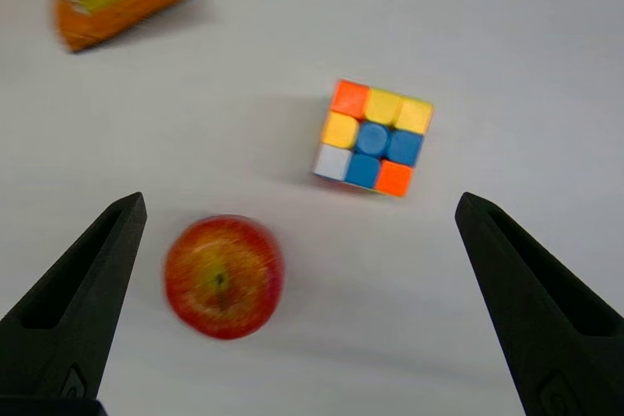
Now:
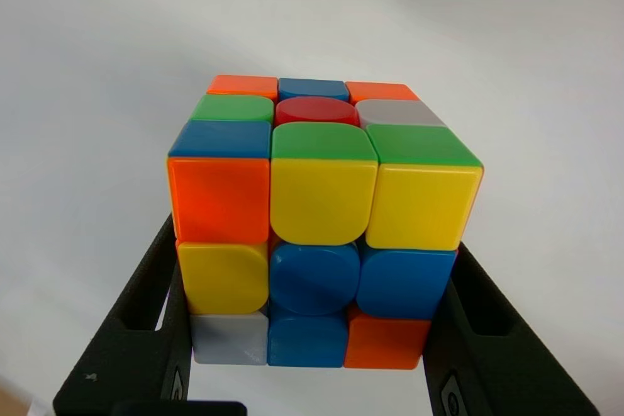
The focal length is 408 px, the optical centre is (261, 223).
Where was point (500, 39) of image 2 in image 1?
[52, 83]
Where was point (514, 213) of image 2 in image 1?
[108, 173]
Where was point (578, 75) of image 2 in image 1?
[100, 84]
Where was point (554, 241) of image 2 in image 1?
[137, 180]
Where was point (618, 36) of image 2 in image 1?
[108, 57]
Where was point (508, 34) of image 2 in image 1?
[55, 78]
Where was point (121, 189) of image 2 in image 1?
out of view
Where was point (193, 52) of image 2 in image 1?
out of view
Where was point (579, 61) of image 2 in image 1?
[97, 77]
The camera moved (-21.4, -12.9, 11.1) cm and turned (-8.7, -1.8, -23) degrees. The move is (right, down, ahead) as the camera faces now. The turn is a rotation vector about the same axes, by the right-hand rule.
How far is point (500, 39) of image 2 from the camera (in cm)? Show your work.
Match in image 1: (52, 83)
Lens distortion: small
Without the rotation = (52, 83) rotated by (8.7, 1.8, 23) degrees = (140, -62)
Disparity in x = 140 − 500 = -360 px
Pixels from centre = 140 − 261 = -121 px
Depth = (focal length × move right − pixels from centre × move ahead) / disparity = (408 × (-21.4) − (-121) × 11.1) / (-360) = (-8731.2 − (-1343.1)) / (-360) = -7388.1 / (-360) = 20.5 cm
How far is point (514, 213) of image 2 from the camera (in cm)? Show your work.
Match in image 1: (108, 173)
Lens distortion: small
Without the rotation = (108, 173) rotated by (8.7, 1.8, 23) degrees = (161, 55)
Disparity in x = 161 − 514 = -353 px
Pixels from centre = 161 − 261 = -100 px
Depth = (focal length × move right − pixels from centre × move ahead) / disparity = (408 × (-21.4) − (-100) × 11.1) / (-353) = (-8731.2 − (-1110)) / (-353) = -7621.2 / (-353) = 21.6 cm
